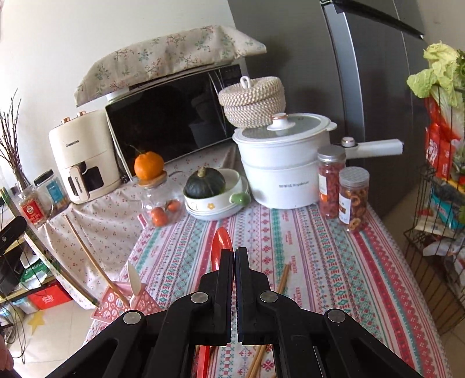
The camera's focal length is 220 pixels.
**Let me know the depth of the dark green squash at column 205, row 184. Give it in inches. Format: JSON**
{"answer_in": 20.3}

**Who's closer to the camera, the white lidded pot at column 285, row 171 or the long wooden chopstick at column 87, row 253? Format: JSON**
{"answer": "long wooden chopstick"}

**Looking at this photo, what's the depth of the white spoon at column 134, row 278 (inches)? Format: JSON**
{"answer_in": 9.8}

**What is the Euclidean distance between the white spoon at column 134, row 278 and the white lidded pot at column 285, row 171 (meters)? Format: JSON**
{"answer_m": 0.343}

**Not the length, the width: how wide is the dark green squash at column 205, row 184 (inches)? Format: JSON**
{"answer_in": 3.9}

